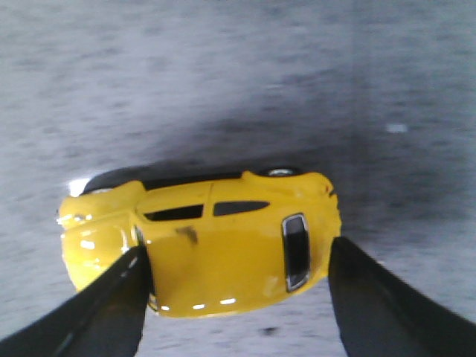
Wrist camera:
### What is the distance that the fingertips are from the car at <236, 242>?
About 0.014 metres from the car at <236, 242>.

